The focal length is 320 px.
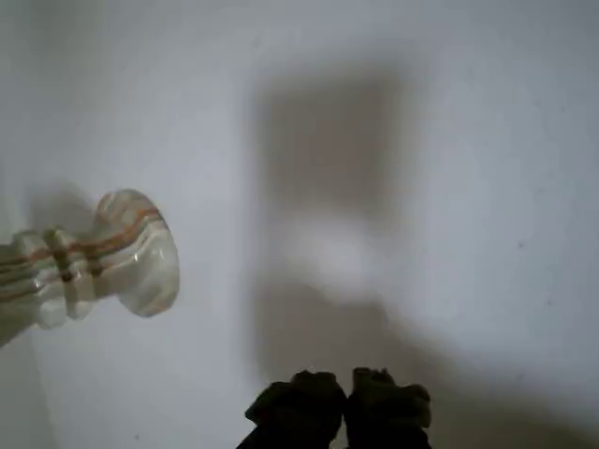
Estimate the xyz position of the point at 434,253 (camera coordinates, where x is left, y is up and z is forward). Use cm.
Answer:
(-4.0, -0.2, 8.1)

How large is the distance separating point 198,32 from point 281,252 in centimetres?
7.7

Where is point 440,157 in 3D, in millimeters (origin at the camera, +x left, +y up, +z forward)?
(-38, 20, 75)

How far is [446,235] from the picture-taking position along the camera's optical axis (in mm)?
78

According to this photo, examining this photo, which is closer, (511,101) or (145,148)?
(511,101)

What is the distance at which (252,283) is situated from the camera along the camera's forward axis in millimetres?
122

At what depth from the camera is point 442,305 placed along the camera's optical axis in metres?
0.083

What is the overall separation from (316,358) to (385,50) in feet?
0.304

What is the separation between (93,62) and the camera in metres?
0.148

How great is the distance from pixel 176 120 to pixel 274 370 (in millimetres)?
104

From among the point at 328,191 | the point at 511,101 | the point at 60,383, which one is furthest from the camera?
the point at 60,383

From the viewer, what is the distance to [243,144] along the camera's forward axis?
107 mm

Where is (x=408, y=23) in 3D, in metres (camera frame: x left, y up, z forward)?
(-0.030, 0.049, 0.072)

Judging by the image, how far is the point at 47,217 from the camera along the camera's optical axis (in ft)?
0.748

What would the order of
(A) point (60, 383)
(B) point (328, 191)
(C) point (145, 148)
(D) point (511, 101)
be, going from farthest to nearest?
(A) point (60, 383) → (C) point (145, 148) → (B) point (328, 191) → (D) point (511, 101)

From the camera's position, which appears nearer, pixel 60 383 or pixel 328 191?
pixel 328 191

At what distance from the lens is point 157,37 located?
0.391ft

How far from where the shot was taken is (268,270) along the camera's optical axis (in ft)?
0.379

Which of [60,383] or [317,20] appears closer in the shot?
[317,20]

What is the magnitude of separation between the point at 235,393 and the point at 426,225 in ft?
0.362

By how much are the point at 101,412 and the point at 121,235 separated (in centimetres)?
18.6

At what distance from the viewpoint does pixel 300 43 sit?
0.087 m

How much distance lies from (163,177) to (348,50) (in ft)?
0.290
